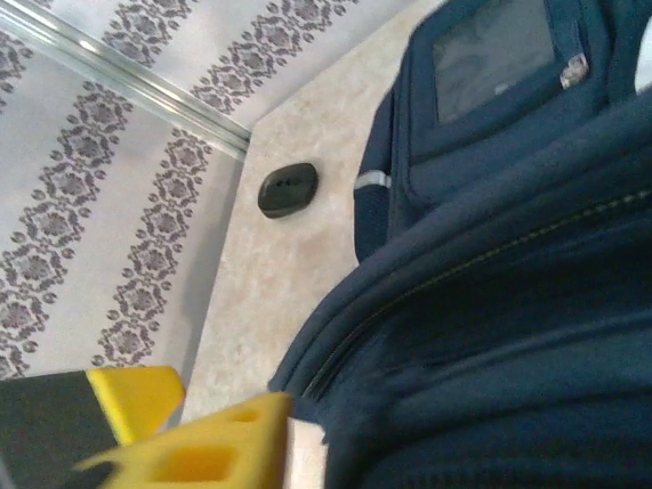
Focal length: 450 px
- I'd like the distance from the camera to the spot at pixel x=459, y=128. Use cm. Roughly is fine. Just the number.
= 27
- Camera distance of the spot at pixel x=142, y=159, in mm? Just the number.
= 669
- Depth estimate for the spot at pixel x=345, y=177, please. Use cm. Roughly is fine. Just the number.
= 47
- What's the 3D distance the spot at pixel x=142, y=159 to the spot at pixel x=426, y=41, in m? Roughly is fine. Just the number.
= 0.49
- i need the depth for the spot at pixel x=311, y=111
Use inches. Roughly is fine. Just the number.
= 23
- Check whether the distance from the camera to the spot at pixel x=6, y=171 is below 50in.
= yes
